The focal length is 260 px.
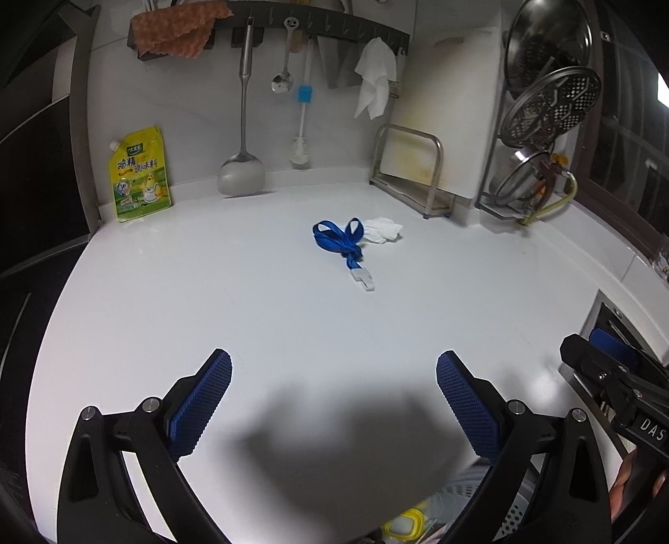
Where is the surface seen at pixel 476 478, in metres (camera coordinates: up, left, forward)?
(-0.150, -0.107, 0.129)

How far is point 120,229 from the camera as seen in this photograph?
14.04 inches

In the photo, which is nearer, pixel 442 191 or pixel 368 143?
pixel 442 191

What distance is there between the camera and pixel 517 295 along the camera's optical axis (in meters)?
0.319

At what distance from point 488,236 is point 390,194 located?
0.250m

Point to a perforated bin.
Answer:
[472, 506]

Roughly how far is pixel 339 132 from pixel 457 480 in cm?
64.2

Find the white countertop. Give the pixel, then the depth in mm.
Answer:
(250, 293), 268 mm

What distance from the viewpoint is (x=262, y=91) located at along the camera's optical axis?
0.398 metres

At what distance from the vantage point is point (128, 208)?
14.82 inches

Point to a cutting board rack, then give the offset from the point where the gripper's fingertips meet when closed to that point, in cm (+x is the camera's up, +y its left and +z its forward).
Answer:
(412, 179), offset (25.0, -16.6, 37.3)

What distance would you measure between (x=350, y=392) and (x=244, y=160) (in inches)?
16.70

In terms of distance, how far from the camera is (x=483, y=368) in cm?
21.4

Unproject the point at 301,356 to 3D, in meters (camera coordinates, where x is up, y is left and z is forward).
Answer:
(-0.066, 0.029, 0.214)

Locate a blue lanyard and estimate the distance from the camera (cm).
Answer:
(341,240), 34.2 cm

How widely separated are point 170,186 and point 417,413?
566 millimetres

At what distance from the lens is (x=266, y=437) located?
6.01 inches

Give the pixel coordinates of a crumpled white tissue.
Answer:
(383,229)

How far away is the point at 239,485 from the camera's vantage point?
0.393 ft

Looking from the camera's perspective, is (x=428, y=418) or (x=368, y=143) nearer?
(x=428, y=418)

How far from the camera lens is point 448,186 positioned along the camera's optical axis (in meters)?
0.428

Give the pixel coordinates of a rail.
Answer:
(317, 29)
